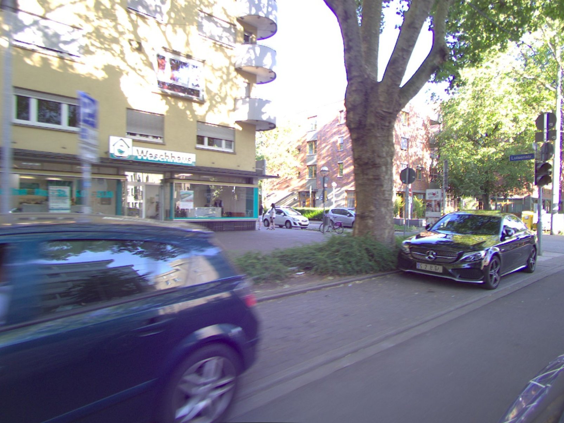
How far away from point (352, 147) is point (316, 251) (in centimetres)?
256

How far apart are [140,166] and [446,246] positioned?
12.8 m

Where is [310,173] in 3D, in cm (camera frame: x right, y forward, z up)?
(359, 4614, 478)

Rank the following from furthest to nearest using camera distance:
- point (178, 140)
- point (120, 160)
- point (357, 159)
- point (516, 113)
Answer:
1. point (516, 113)
2. point (178, 140)
3. point (120, 160)
4. point (357, 159)

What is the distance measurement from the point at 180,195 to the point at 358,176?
10276 millimetres

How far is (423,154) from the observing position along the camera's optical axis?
44.8 meters

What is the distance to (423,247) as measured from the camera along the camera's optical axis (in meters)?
7.41

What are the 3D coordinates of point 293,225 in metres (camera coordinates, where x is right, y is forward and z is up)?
(0.76, 24.80, -0.94)

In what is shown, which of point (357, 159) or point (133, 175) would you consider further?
point (133, 175)

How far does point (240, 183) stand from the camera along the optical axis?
1882cm

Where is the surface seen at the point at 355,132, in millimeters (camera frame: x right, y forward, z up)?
(1731, 8397, 1796)

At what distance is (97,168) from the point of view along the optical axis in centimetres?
1665

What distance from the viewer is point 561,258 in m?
11.2

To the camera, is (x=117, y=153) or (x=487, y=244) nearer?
(x=487, y=244)

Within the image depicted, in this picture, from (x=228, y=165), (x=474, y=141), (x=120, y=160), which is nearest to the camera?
(x=120, y=160)

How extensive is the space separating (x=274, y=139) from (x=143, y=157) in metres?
30.4

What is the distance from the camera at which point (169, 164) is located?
50.0 feet

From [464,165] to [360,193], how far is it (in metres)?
45.3

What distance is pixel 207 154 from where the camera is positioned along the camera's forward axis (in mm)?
17667

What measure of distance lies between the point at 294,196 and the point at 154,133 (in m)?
32.2

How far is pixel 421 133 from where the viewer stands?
146 feet

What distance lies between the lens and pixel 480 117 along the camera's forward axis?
23.2 meters

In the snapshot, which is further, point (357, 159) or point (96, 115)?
point (357, 159)
